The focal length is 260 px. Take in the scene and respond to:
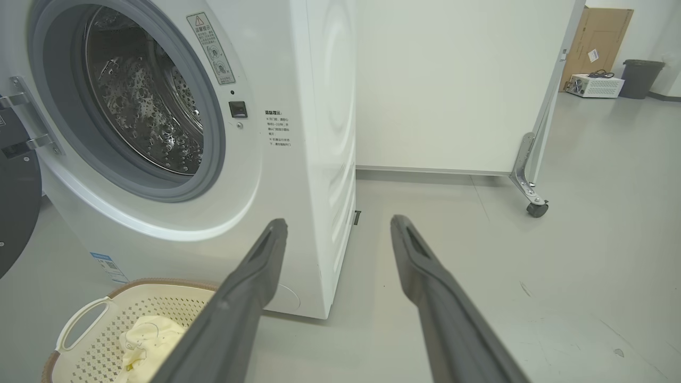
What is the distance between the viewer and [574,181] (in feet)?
3.362

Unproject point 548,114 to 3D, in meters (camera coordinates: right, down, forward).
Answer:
(0.698, -0.255, 0.866)

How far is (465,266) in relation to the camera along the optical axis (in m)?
0.697

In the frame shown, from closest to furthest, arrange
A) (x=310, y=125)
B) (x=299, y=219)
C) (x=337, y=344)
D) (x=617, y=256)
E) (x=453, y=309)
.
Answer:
(x=453, y=309)
(x=310, y=125)
(x=299, y=219)
(x=337, y=344)
(x=617, y=256)

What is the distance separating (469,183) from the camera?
1049 mm

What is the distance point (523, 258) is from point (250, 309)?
841 mm

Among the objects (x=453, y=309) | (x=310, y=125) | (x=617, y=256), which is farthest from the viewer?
(x=617, y=256)

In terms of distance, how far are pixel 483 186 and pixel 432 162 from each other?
0.228 metres

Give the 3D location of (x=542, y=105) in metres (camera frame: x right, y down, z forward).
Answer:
(0.663, -0.280, 0.846)

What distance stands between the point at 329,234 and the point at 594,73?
3.060 metres

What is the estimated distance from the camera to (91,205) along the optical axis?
49.3cm

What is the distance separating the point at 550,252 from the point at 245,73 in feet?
2.855

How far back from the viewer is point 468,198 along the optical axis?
0.963m

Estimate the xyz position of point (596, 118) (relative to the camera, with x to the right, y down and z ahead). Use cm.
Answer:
(168.2, -47.1, 166.5)

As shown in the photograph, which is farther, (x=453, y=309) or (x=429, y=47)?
(x=429, y=47)

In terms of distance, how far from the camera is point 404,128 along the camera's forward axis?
37.33 inches

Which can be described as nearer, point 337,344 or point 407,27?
point 337,344

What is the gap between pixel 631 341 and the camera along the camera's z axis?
0.502 m

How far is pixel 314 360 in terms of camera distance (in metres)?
0.513

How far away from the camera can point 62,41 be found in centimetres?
36.7

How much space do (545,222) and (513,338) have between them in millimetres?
470

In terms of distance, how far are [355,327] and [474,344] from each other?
567 millimetres

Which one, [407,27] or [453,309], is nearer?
[453,309]
